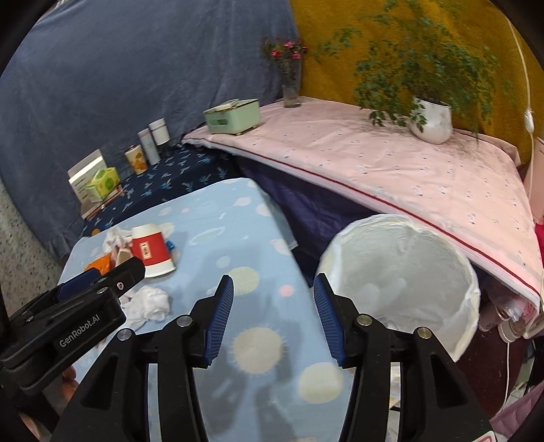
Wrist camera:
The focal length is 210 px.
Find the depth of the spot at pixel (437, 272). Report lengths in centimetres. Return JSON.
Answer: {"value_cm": 27.8}
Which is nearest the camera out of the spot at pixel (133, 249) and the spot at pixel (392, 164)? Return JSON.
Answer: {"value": "spot at pixel (133, 249)"}
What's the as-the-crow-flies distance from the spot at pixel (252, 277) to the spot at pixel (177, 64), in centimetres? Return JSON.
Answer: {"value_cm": 105.7}
